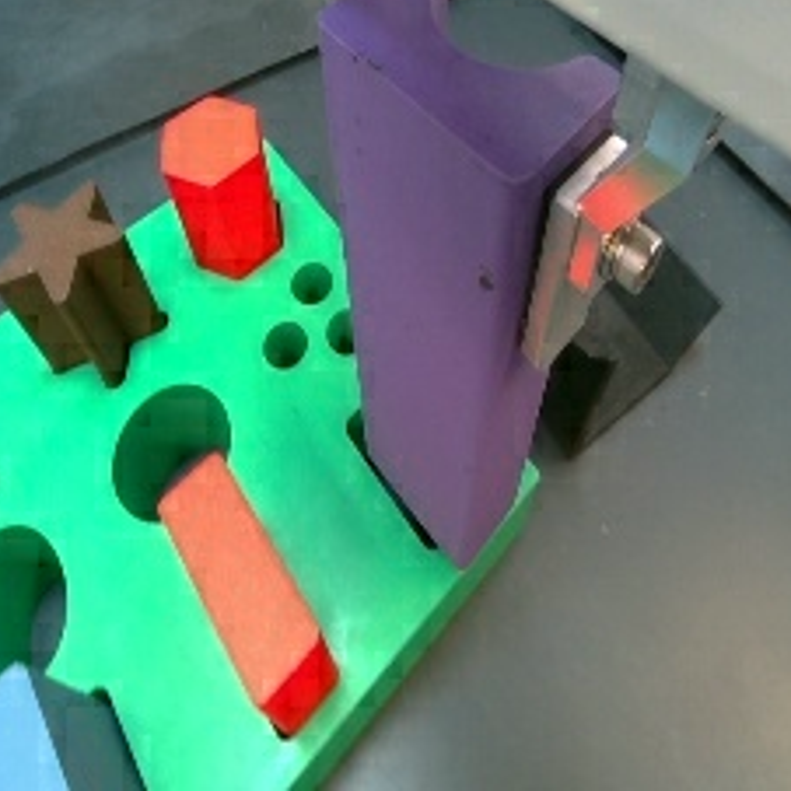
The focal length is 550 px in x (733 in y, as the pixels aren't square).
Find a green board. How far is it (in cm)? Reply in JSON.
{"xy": [260, 369], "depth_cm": 26.7}
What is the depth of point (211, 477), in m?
0.19
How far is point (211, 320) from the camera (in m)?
0.28
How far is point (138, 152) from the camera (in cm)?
40.6
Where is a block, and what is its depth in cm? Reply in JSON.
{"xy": [211, 155], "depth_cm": 25.8}
